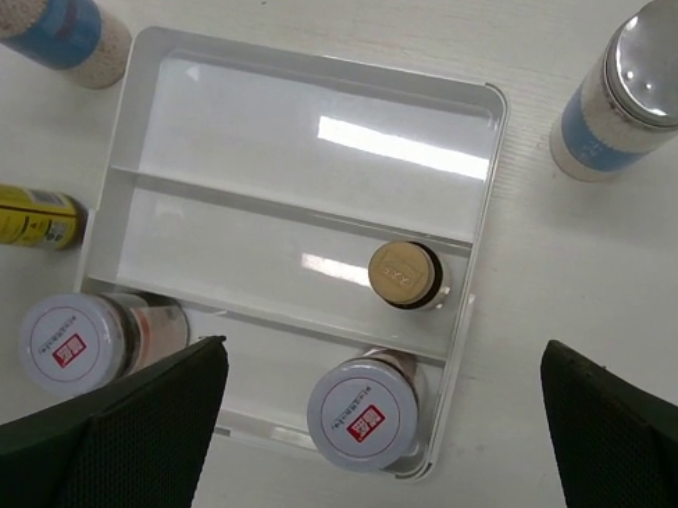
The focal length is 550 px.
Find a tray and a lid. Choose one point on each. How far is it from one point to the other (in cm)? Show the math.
Tray: pixel (267, 165), depth: about 40.4 cm
Lid: pixel (674, 61), depth: about 24.3 cm
Gap across the image: about 22.4 cm
Depth gap = 40.4 - 24.3 = 16.1 cm
Total distance = sqrt(gap across the image^2 + depth gap^2) = sqrt(22.4^2 + 16.1^2) = 27.6 cm
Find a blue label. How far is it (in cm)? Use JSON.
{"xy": [60, 40], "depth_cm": 35.0}
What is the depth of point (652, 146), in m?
0.29
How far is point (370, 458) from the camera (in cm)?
30.0
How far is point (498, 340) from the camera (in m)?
0.40
